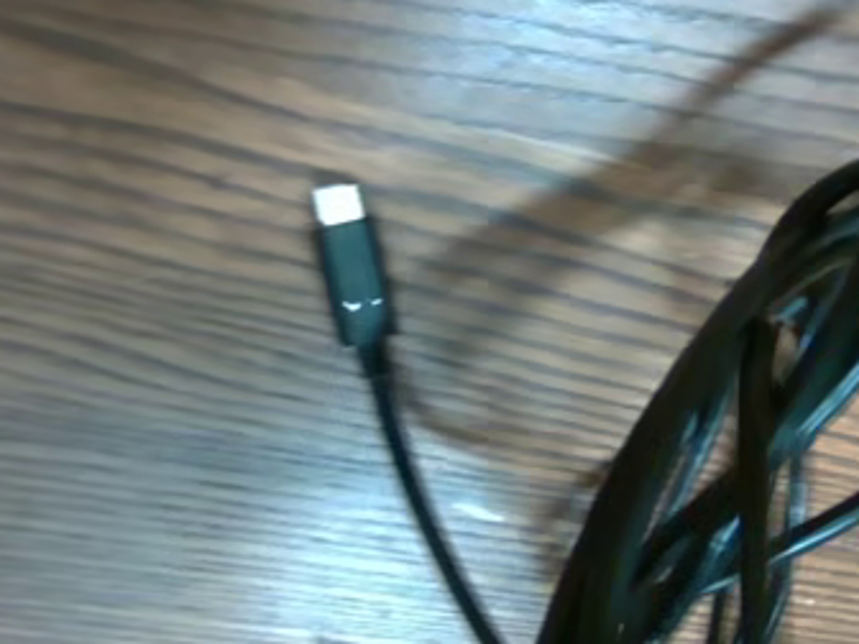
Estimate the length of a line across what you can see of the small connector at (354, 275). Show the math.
Physical span ~ 3.3 cm
Edges: (332, 182), (372, 349)
Apparent span = sqrt((372 - 332)**2 + (349 - 182)**2) = 172 px
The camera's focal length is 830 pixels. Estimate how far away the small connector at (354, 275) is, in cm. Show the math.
Depth = focal length * physical span / apparent span = 830 * 3.3 / 172 = 15.9 cm
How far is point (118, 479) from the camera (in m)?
0.176
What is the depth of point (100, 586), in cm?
18.7
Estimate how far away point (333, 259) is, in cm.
15.8
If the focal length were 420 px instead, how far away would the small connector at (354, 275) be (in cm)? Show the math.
Depth = focal length * physical span / apparent span = 420 * 3.3 / 172 = 8.1 cm
